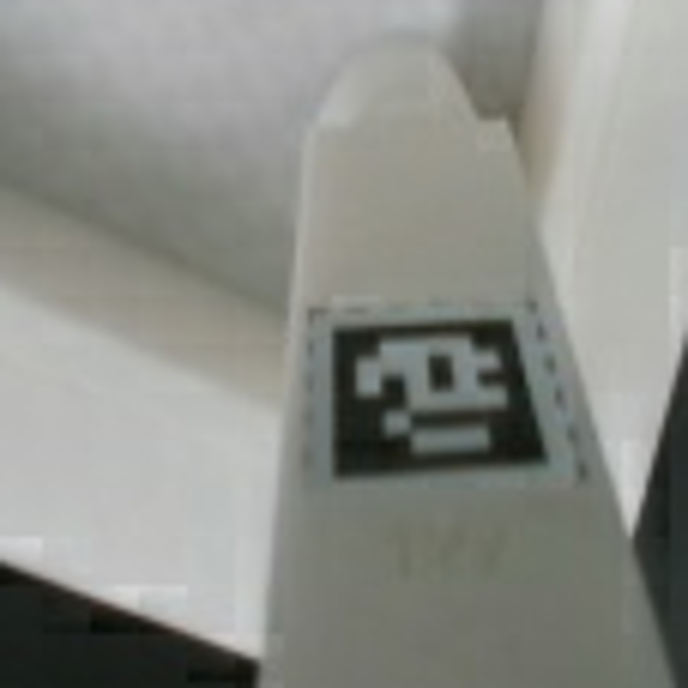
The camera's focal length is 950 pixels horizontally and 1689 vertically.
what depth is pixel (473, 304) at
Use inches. 4.0
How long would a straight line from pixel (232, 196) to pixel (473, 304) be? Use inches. 3.3
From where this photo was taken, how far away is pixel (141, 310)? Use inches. 6.5
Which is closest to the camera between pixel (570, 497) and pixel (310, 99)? pixel (570, 497)
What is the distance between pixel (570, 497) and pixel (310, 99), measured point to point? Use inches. 4.0
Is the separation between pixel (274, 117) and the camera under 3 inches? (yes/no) no
